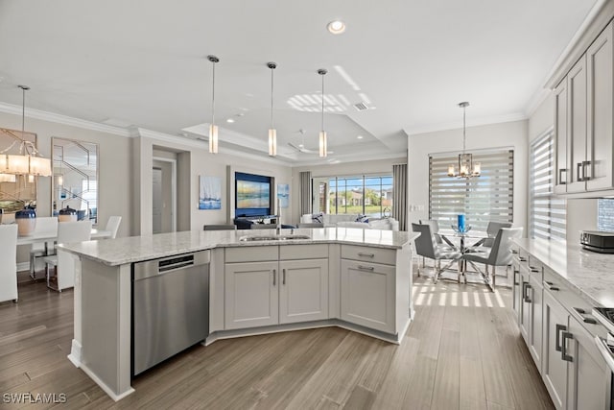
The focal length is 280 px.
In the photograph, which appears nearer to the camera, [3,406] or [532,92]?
[3,406]

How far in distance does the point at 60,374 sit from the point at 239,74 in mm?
3066

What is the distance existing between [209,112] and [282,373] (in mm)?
4072

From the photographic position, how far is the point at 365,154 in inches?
325

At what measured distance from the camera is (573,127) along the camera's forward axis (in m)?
1.95

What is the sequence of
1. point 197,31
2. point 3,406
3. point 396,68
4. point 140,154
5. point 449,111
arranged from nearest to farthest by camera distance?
point 3,406, point 197,31, point 396,68, point 449,111, point 140,154

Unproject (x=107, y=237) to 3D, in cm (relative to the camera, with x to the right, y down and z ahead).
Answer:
(-317, 52, 446)

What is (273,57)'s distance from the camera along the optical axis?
9.21 ft

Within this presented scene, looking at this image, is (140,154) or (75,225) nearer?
(75,225)

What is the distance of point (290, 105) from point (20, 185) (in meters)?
4.27

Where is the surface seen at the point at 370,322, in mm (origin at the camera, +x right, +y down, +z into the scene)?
(541, 993, 2373)

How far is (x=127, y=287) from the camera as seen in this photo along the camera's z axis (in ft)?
5.45

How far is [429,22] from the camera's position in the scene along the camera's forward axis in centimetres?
228

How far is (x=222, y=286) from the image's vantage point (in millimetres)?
2285

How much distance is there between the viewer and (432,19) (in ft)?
7.37

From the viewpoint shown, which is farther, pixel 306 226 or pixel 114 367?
pixel 306 226

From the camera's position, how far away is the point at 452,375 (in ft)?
6.17

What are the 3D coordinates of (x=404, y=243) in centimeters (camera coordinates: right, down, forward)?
(81, 32, 231)

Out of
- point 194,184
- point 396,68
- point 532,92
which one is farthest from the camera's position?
point 194,184

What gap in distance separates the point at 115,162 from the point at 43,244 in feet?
6.08

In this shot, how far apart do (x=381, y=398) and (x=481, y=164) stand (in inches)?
183

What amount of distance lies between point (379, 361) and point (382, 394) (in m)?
0.35

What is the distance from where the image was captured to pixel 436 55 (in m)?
2.77
